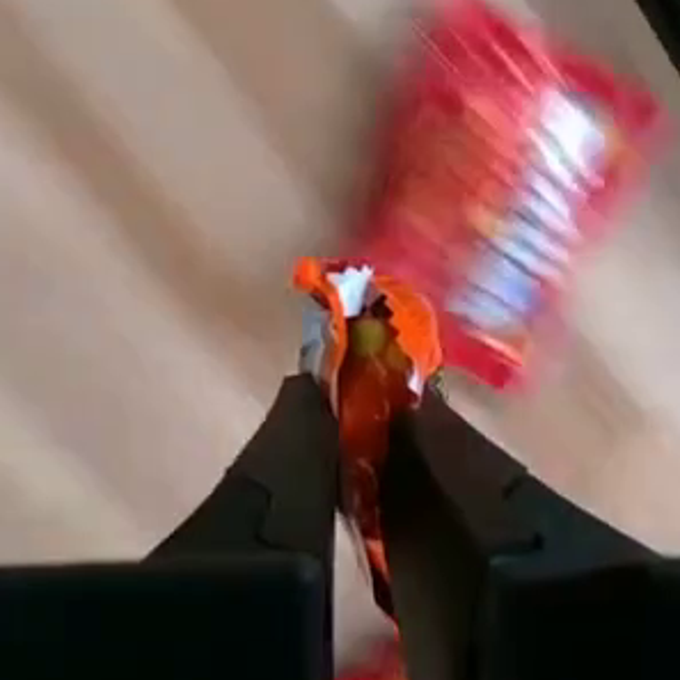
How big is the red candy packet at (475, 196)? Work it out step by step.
True size ≈ 7.1 cm
Edge pixels: (423, 291), (559, 45)
Size in the image = sqrt((559 - 423)^2 + (291 - 45)^2) = 281 px
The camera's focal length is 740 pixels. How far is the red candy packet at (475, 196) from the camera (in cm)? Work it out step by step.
Distance = focal length * true size / size in the image = 740 * 7.1 / 281 = 18.7 cm
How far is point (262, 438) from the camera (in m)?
0.09
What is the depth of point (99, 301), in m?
0.17
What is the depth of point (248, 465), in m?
0.08
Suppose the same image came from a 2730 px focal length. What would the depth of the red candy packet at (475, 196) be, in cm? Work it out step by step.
Distance = focal length * true size / size in the image = 2730 * 7.1 / 281 = 69.0 cm
